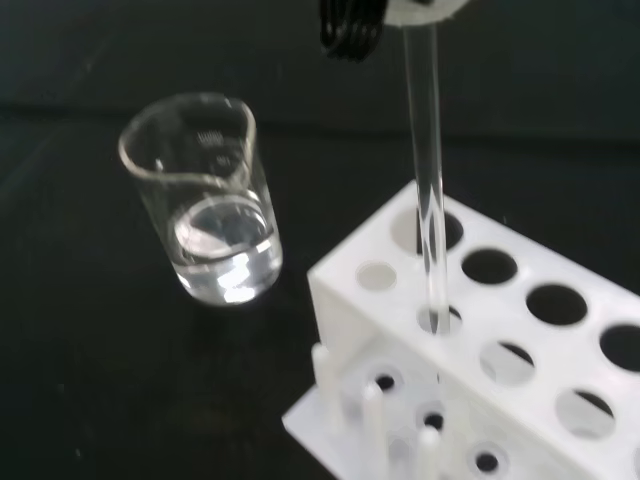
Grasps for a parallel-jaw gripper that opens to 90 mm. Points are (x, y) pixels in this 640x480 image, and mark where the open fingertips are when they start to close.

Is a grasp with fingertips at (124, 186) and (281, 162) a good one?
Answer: Yes

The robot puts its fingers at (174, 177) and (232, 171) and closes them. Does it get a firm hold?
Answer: No

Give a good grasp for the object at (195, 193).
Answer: [[119, 203], [282, 153]]

